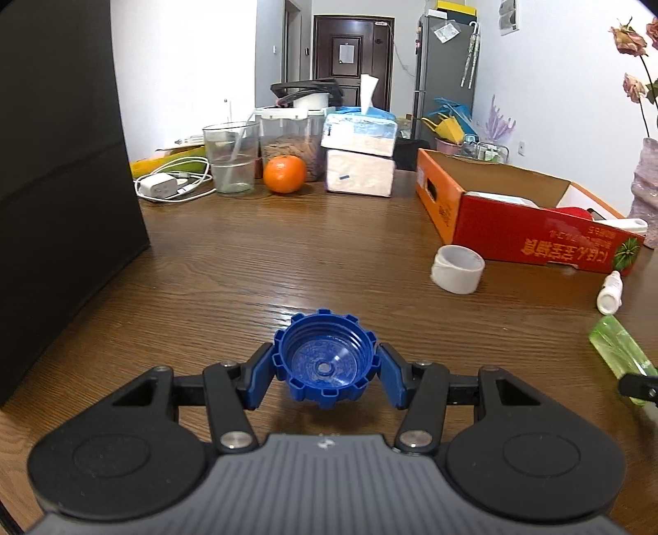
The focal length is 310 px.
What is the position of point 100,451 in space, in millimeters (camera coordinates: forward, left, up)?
(44, 48, -37)

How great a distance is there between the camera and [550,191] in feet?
1.488

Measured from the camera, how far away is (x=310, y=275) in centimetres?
27.4

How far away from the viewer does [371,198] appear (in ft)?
1.443

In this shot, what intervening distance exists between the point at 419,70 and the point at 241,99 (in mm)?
1690

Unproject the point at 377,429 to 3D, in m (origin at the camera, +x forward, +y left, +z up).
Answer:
(0.153, -0.027, -0.085)

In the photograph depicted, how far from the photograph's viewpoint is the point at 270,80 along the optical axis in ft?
8.486

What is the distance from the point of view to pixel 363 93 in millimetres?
379

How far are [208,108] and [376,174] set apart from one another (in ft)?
8.675

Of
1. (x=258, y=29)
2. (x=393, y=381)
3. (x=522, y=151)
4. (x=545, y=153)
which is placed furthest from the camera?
(x=258, y=29)

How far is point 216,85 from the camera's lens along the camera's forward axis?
2236 mm

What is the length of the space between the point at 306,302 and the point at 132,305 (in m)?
0.153

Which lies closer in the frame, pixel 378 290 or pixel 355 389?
pixel 355 389

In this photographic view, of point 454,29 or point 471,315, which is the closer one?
point 471,315

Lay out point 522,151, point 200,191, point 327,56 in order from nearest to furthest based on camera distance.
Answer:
point 200,191 → point 522,151 → point 327,56

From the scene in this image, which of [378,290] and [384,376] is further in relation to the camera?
[378,290]

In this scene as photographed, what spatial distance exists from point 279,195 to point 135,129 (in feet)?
10.494

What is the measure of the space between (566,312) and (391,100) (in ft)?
15.173

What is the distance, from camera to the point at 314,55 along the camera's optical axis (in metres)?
3.738

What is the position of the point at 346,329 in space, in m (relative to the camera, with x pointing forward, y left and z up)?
(0.155, -0.009, -0.028)

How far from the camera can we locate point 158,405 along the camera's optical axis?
0.228 ft

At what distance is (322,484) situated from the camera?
47 millimetres

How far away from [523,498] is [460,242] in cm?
29.0
